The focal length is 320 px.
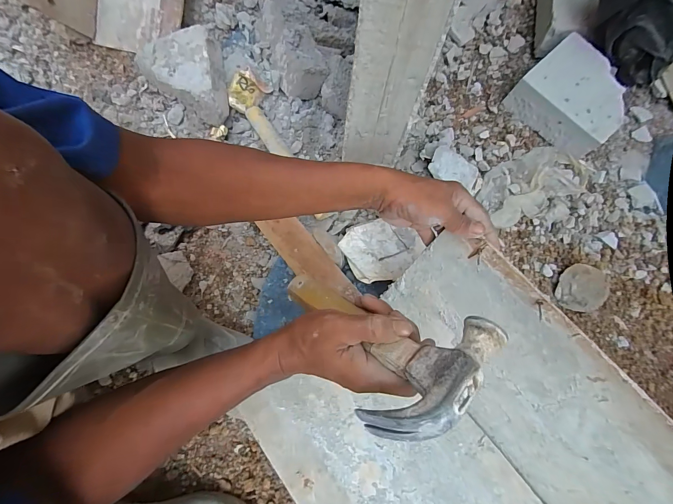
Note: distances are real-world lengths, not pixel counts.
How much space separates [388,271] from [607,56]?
2.027 feet

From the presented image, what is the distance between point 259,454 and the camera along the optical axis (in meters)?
0.495

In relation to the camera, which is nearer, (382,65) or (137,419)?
(137,419)

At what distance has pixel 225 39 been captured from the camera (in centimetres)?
73.1

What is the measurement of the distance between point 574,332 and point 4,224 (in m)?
0.440

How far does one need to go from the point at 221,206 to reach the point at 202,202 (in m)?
0.018

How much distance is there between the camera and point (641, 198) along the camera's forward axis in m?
0.655

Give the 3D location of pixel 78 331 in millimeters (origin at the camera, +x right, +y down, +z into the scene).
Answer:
(-164, 50, 205)

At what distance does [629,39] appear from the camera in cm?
59.2

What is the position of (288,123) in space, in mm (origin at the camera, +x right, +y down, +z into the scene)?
(-99, -269, 675)

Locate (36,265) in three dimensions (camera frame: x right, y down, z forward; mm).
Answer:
(-134, 6, 144)

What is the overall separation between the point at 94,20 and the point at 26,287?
81.4cm

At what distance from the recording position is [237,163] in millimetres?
317

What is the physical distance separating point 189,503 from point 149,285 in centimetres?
37.1

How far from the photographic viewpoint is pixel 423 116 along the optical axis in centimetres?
71.4

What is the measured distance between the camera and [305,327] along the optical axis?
28.1 cm

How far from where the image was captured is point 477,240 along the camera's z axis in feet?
1.242

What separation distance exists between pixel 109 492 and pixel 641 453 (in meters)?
0.498

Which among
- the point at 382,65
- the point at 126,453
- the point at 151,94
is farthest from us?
the point at 151,94

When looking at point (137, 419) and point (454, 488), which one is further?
point (454, 488)

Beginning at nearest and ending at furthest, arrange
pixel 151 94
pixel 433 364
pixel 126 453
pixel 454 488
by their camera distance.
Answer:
pixel 433 364
pixel 126 453
pixel 454 488
pixel 151 94

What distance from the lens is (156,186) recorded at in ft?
0.983

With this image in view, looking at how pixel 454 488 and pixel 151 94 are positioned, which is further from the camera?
pixel 151 94
